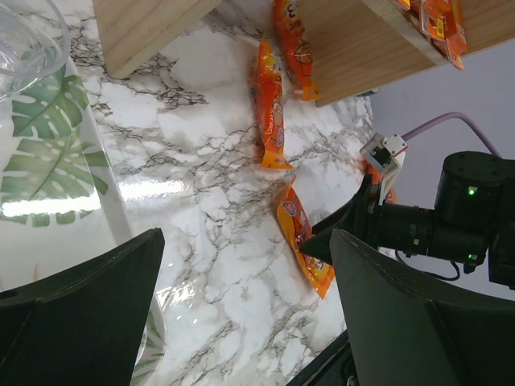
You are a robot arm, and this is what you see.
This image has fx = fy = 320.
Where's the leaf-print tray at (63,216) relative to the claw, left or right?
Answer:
Left.
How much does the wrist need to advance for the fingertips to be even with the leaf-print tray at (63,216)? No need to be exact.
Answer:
0.06 m.
